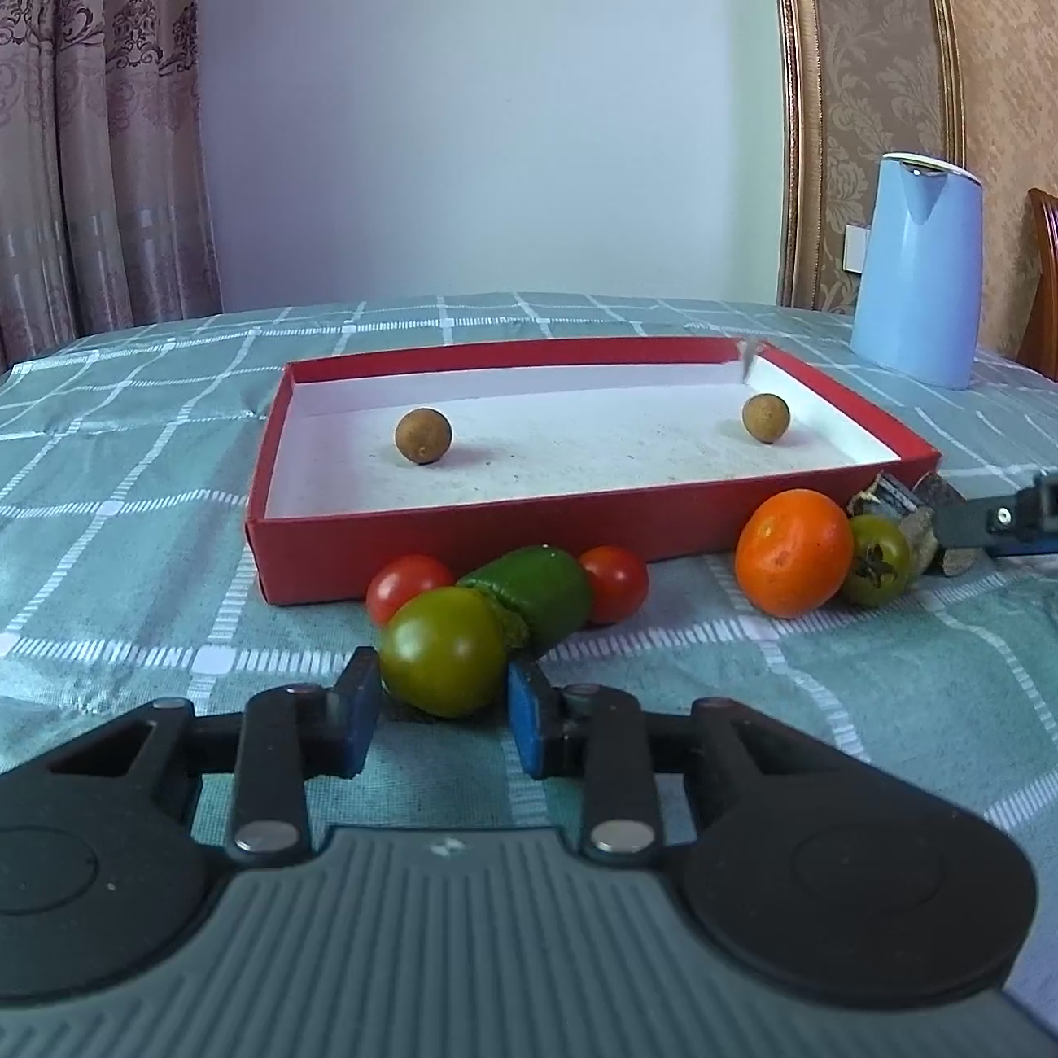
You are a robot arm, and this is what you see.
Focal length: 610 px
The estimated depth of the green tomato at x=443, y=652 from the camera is 14.7 cm.
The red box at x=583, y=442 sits 30.9 cm from the camera.
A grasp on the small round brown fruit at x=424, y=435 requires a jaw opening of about 2.6 cm.
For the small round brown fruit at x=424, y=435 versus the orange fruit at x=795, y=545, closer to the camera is the orange fruit.
